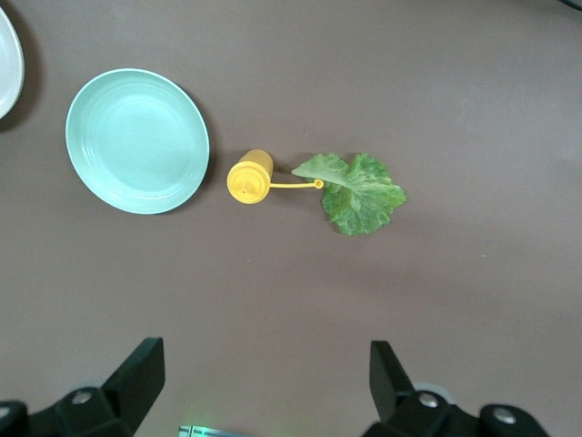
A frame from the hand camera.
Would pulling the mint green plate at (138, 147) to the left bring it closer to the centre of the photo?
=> No
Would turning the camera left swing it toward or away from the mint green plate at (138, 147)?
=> Toward
